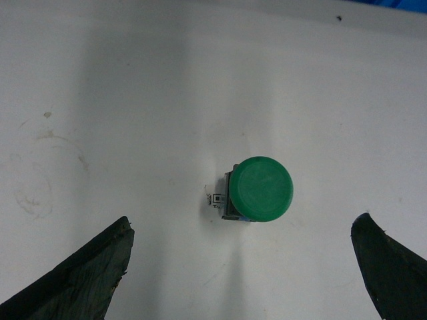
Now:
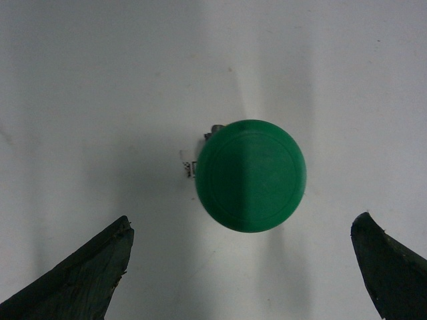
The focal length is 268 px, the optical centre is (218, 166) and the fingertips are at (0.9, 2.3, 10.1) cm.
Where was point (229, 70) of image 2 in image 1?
[242, 134]
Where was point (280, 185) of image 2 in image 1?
[278, 193]
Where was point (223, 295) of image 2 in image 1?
[228, 303]
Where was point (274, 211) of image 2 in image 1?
[275, 207]
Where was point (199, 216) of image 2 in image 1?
[214, 235]
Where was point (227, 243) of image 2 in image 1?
[235, 258]
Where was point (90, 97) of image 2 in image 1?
[146, 143]
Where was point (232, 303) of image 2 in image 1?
[236, 311]
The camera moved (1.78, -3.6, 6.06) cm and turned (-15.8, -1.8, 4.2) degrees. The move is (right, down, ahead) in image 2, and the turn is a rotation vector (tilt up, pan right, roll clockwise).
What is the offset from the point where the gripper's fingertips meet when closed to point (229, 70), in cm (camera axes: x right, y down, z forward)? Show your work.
Same point in image 1: (242, 134)
Lens distortion: small
With the camera's turn undone = (242, 134) rotated by (15.8, 1.8, -4.2) degrees = (247, 52)
Parallax in x = 247 - 229 = 18 px
Pixels from centre = 247 - 218 = 29 px
Depth = (focal length × move right - pixels from centre × move ahead) / parallax = (268 × 1.78 - 29 × 6.06) / 18 = (477.04 - 175.74) / 18 = 301.3 / 18 = 16.7 cm
Right of the camera = (x - centre x) × depth / focal length = (229 - 218) × 16.7 / 268 = 0.7 cm
Down from the camera = (y - centre y) × depth / focal length = (70 - 166) × 16.7 / 268 = -6.0 cm
From the fingertips = (right, down, depth) - fingertips = (0.7, -6.0, 16.7) - (0.9, 2.3, 10.1) = (-0.2, -8.3, 6.6) cm
If I closed now, would that point be between the fingertips? no
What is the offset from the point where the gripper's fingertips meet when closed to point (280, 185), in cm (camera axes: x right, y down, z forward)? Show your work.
Same point in image 1: (278, 193)
Lens distortion: small
With the camera's turn undone = (278, 193) rotated by (15.8, 1.8, -4.2) degrees = (287, 114)
Parallax in y = 114 - 185 = -71 px
Pixels from centre = 114 - 166 = -52 px
Depth = (focal length × move down - pixels from centre × move ahead) / parallax = (268 × (-3.6) - (-52) × 6.06) / (-71) = (-964.8 - (-315.12)) / (-71) = -649.68 / (-71) = 9.2 cm
Right of the camera = (x - centre x) × depth / focal length = (280 - 218) × 9.2 / 268 = 2.1 cm
Down from the camera = (y - centre y) × depth / focal length = (185 - 166) × 9.2 / 268 = 0.7 cm
From the fingertips = (right, down, depth) - fingertips = (2.1, 0.7, 9.2) - (0.9, 2.3, 10.1) = (1.2, -1.6, -0.9) cm
If I closed now, would that point be between the fingertips? no
